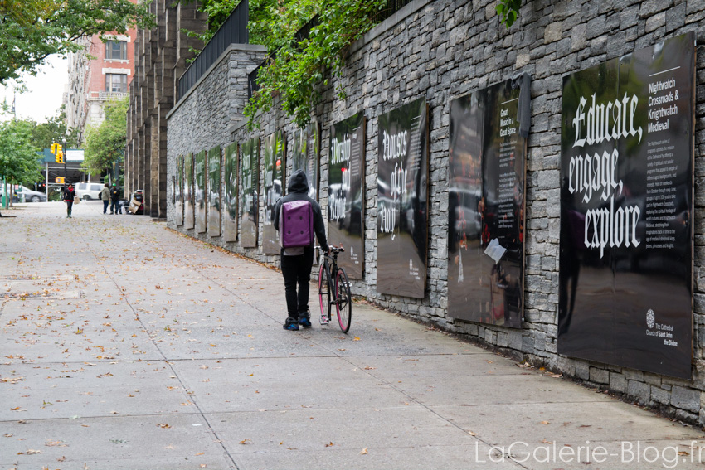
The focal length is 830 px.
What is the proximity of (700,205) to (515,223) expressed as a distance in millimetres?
2698

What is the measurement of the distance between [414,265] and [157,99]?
133 feet

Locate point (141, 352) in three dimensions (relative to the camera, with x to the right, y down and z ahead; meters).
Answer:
(-2.17, 1.21, 8.54)

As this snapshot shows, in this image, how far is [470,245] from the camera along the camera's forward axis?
31.2 ft

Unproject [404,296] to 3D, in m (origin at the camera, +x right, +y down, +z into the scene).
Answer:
(0.72, 0.85, 11.50)

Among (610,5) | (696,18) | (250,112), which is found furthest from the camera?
(250,112)

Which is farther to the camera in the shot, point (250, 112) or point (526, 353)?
point (250, 112)

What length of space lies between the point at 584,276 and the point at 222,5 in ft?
86.8

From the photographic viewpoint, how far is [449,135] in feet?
33.8

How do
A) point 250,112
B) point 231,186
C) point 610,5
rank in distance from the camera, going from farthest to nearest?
point 231,186 → point 250,112 → point 610,5

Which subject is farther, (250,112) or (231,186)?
(231,186)

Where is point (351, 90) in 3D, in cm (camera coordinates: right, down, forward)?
(-2, -245, 1410)

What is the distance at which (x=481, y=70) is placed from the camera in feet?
31.4

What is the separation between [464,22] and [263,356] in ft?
15.4

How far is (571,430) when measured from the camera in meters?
5.71

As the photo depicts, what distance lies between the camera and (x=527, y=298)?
8320 mm

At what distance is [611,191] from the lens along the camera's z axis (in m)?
6.88

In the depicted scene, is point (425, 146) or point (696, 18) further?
point (425, 146)

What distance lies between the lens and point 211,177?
1066 inches

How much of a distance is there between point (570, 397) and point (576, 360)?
2.35 feet

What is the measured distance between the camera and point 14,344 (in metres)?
8.86

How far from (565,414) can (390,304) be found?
239 inches

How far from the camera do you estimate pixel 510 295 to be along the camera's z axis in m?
8.53
